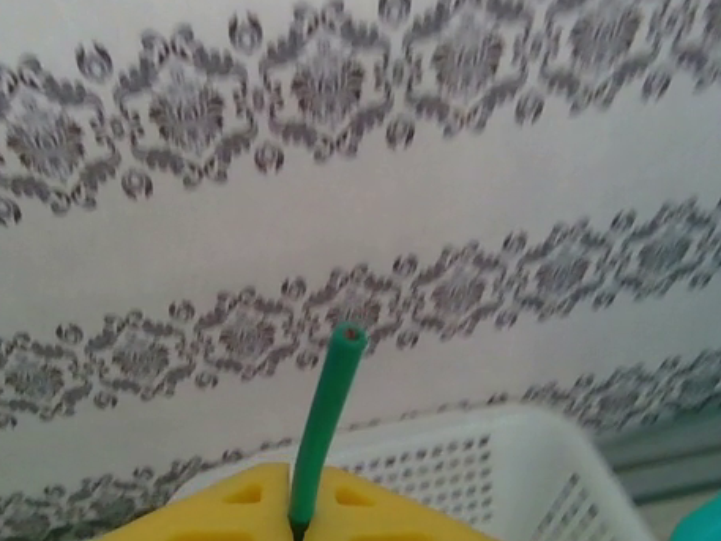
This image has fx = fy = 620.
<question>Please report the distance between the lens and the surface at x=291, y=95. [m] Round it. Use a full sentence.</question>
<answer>Measured from the camera, the surface at x=291, y=95 is 0.26 m away.</answer>
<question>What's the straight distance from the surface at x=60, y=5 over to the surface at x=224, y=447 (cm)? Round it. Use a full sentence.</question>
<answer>From the surface at x=60, y=5 to the surface at x=224, y=447 it is 28 cm.</answer>
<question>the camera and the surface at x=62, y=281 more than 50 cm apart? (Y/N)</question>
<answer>N</answer>
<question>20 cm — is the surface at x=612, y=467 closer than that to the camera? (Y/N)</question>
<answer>N</answer>
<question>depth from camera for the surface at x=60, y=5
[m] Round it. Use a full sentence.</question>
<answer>Looking through the camera, the surface at x=60, y=5 is about 0.21 m away.</answer>
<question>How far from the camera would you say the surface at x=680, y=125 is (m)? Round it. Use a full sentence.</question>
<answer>From the viewpoint of this photo, the surface at x=680, y=125 is 0.31 m away.</answer>
